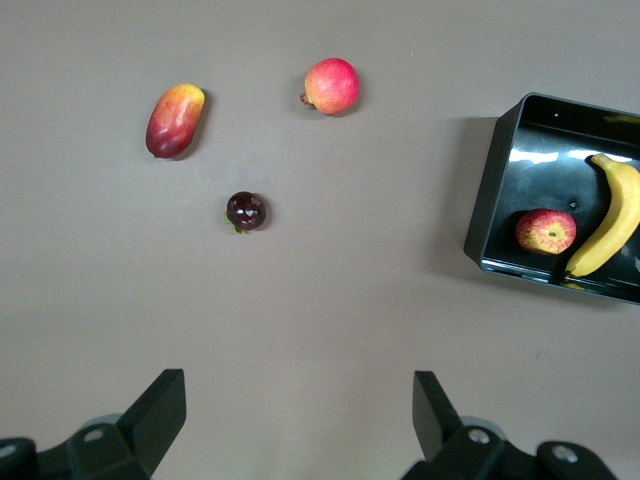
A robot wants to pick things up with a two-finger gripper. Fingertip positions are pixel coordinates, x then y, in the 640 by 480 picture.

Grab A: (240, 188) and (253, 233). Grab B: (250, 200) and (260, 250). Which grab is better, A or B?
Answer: A

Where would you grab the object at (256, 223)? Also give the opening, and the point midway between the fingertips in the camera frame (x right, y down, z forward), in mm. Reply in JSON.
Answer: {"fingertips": [[243, 186], [253, 236]], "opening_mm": 80, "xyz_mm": [-118, -52, 610]}

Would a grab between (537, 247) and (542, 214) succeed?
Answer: No

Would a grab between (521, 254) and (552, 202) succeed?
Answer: Yes

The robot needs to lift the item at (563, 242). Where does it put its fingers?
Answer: [[534, 259], [548, 202]]

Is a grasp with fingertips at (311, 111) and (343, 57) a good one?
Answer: Yes

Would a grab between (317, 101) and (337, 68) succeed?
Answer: No

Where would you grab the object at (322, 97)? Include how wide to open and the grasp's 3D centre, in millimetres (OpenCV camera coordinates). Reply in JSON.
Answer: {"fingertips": [[300, 90], [362, 85]], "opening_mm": 90, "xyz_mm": [12, -227, 562]}

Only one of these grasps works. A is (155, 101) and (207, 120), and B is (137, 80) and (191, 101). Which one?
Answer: A

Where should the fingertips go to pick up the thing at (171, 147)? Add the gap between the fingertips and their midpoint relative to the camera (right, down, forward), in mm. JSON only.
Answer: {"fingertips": [[152, 105], [206, 126]], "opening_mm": 90, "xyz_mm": [-221, -198, 594]}

